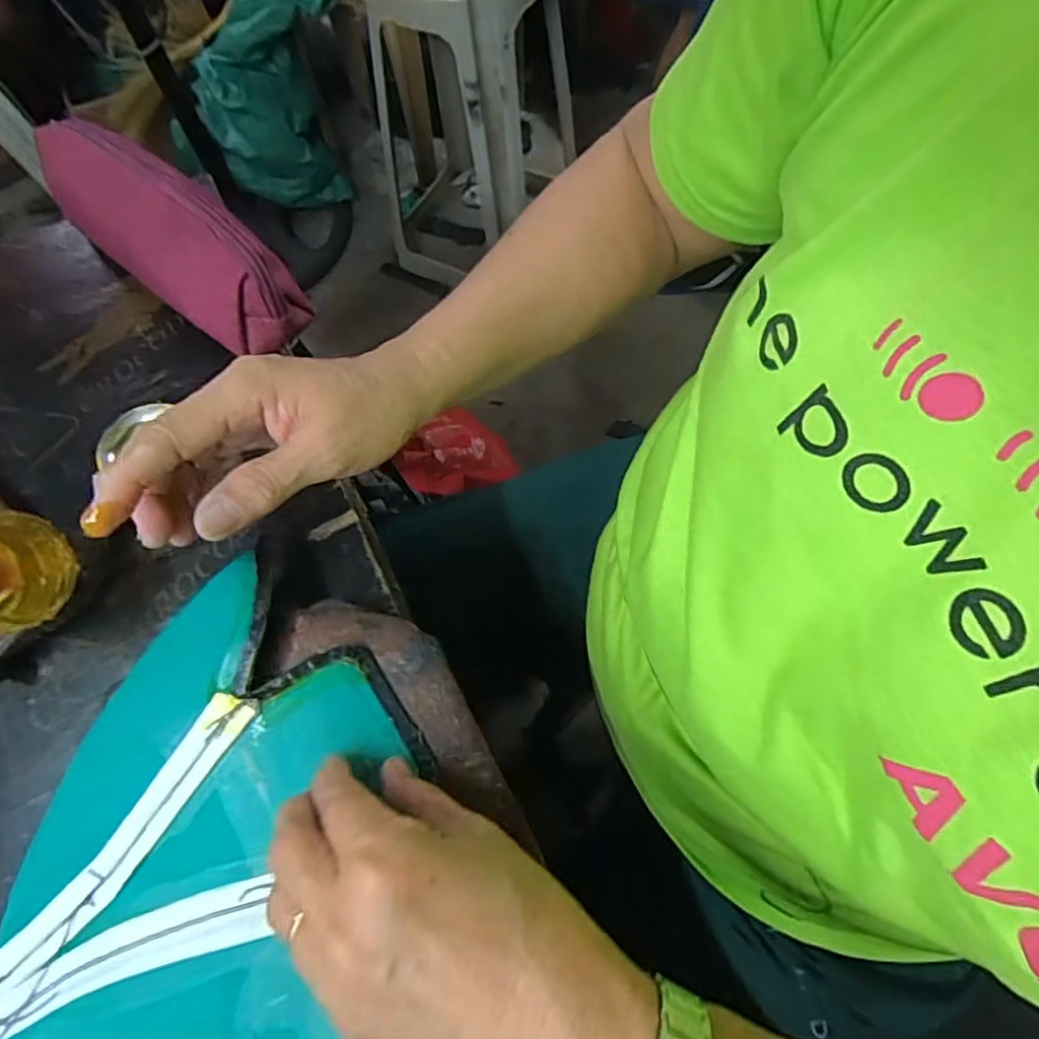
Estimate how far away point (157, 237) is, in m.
0.381
